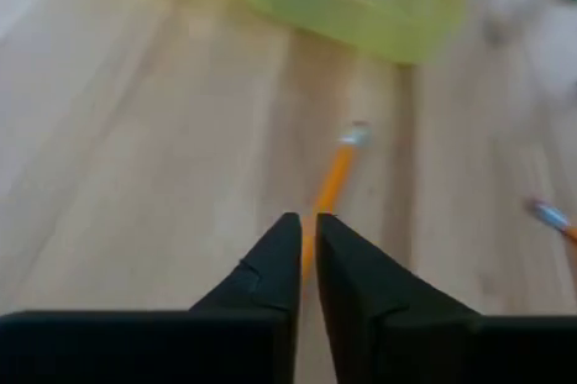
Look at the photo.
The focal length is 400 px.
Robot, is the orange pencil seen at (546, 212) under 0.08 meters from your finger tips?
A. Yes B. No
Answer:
B
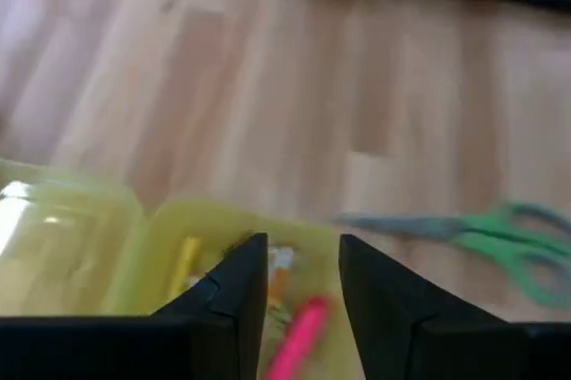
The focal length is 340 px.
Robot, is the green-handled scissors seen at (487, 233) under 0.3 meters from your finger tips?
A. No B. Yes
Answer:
B
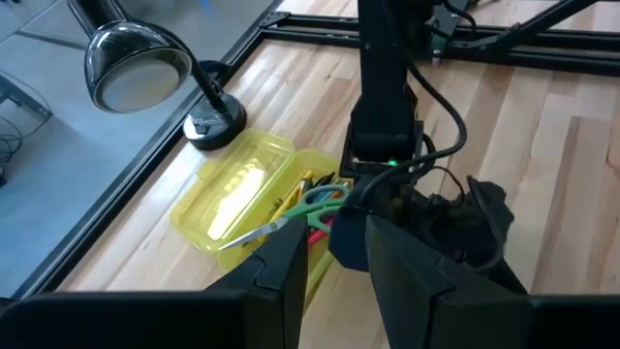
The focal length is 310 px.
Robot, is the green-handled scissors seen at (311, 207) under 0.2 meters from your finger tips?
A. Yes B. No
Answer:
B
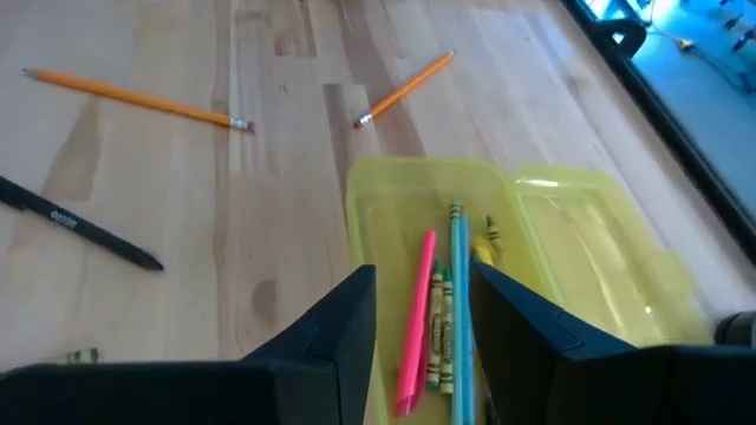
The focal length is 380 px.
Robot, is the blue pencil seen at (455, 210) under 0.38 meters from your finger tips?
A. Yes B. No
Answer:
A
